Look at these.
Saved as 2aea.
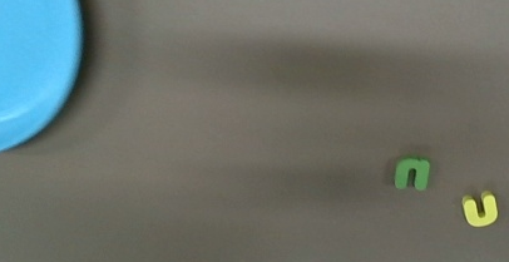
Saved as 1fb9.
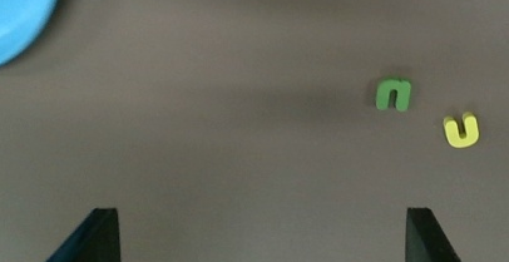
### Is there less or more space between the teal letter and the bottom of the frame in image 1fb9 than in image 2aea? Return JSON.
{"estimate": "more"}

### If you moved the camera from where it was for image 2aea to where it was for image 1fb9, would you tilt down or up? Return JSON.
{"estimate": "down"}

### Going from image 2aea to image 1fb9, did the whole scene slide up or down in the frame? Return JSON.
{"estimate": "up"}

